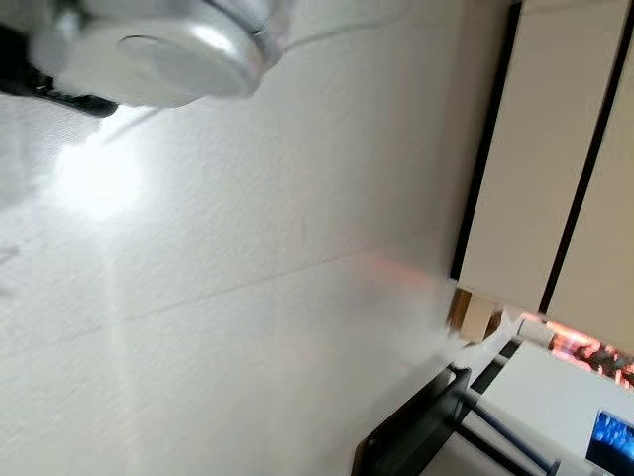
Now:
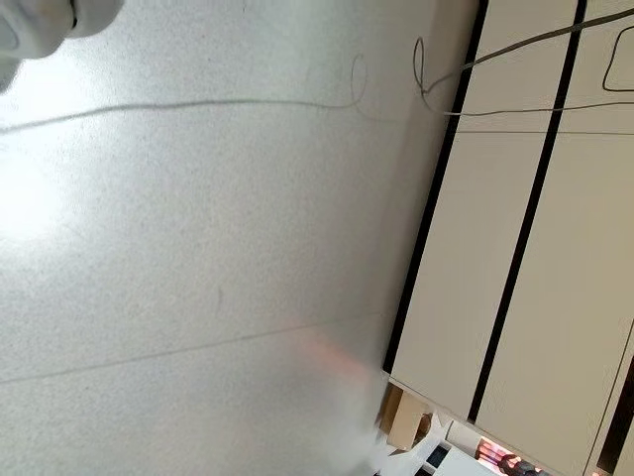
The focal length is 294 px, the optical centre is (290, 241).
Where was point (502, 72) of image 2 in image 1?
out of view
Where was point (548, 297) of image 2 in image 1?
out of view
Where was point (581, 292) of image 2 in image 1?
out of view
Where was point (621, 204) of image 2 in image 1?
out of view
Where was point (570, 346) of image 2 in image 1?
out of view
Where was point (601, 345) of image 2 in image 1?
out of view
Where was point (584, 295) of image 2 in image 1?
out of view
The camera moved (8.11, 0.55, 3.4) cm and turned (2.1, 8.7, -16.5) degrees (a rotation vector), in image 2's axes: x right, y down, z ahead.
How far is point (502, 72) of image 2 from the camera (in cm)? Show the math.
In image 1: out of view, so can't triangulate
Depth by eye ~ 62.7 cm
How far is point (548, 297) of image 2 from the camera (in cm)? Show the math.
In image 1: out of view, so can't triangulate
Depth by eye ~ 54.6 cm
